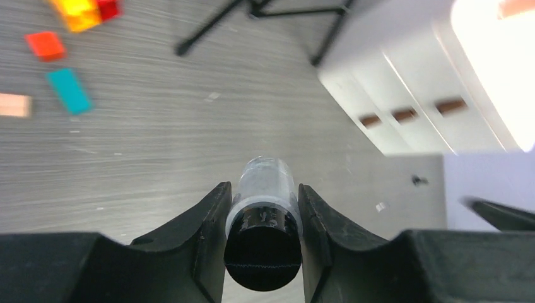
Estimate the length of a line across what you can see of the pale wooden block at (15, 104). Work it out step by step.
Actual size ≈ 2.4 cm
Edge pixels: (14, 116), (16, 94)
Size in pixels = √((16 − 14)² + (116 − 94)²) = 22 px
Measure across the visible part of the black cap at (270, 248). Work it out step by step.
Actual size ≈ 2.7 cm
Edge pixels: (225, 248), (299, 248)
Size in pixels = 299 − 225 = 74 px
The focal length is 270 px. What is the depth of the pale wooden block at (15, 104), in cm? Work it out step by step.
Depth = focal length × actual size / size in pixels = 270 × 2.4 / 22 = 29.5 cm
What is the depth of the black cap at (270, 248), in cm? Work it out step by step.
Depth = focal length × actual size / size in pixels = 270 × 2.7 / 74 = 9.9 cm
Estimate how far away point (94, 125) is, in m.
0.35
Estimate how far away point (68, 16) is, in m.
0.30
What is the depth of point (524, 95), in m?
0.45
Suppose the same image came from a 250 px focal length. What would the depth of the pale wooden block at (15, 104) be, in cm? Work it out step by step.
Depth = focal length × actual size / size in pixels = 250 × 2.4 / 22 = 27.3 cm
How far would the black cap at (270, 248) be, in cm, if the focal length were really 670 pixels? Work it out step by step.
Depth = focal length × actual size / size in pixels = 670 × 2.7 / 74 = 24.4 cm
